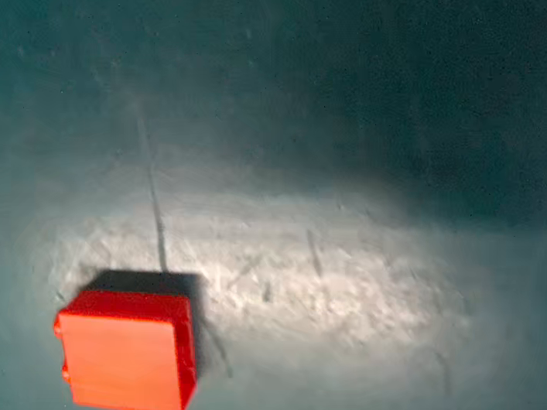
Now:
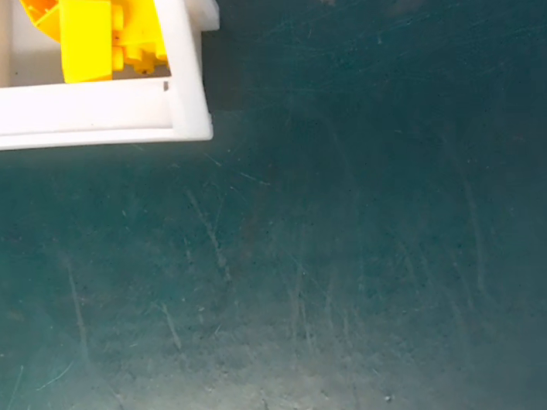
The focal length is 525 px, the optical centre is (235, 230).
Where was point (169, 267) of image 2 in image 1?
[320, 144]
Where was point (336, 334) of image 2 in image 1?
out of view
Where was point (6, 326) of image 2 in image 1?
[36, 197]
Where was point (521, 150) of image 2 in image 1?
out of view
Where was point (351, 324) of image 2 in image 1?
out of view
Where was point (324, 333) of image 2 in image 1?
out of view
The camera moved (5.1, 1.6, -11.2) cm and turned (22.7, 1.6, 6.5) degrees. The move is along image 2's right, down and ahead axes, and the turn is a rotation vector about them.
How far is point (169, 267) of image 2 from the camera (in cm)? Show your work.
In image 1: (320, 144)
Lens distortion: small, but non-square pixels can throw off triangulation
Depth by eye ≈ 25.4 cm
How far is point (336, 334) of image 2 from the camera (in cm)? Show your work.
In image 1: out of view, so can't triangulate
Depth by eye ≈ 24.0 cm
